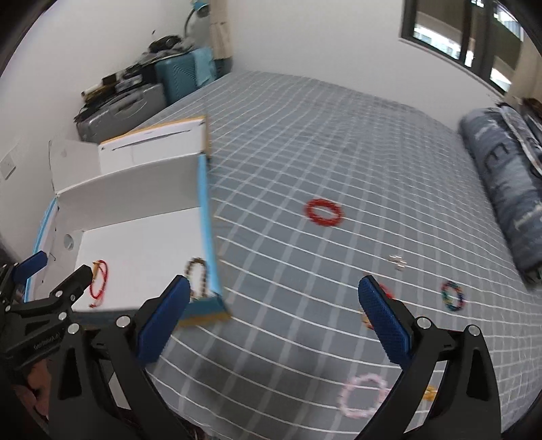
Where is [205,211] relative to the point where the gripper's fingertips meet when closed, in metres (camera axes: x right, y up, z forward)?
(-0.084, 0.047, 0.104)

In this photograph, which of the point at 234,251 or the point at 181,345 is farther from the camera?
the point at 234,251

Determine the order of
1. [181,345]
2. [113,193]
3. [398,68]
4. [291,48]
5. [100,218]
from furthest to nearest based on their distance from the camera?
[291,48] → [398,68] → [100,218] → [113,193] → [181,345]

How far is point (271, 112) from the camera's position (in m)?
0.74

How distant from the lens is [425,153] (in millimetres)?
643

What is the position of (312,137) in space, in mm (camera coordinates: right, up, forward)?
(116, 263, 623)

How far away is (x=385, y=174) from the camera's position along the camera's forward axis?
526mm

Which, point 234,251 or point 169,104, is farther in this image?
point 169,104

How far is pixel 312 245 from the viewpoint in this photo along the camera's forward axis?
0.35 meters

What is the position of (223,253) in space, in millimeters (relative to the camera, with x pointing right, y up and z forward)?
(-87, -53, 330)

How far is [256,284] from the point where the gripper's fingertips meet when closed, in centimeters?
18.2

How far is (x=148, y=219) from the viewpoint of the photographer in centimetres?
35.9

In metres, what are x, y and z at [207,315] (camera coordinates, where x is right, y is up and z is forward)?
(-0.082, -0.112, 0.219)

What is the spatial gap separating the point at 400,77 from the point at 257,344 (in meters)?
1.22

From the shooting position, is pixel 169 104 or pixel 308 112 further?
pixel 169 104

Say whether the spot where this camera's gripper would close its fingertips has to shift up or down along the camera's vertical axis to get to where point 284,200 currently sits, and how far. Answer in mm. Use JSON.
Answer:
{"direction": "up", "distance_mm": 76}

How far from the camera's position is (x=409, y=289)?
0.29m

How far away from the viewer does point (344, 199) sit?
1.435 ft

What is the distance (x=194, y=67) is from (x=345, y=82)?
0.83m

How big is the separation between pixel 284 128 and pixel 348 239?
0.47 metres

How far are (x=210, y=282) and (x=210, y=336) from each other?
0.12 meters

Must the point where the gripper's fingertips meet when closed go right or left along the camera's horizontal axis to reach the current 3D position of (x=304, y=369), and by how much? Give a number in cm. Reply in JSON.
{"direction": "right", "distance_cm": 3.6}

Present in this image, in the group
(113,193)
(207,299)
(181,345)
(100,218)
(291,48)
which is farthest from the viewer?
(291,48)

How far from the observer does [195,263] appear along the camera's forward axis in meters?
0.31

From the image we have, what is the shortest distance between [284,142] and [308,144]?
0.233 feet

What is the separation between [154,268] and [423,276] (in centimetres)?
47.8

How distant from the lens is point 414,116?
2.547ft
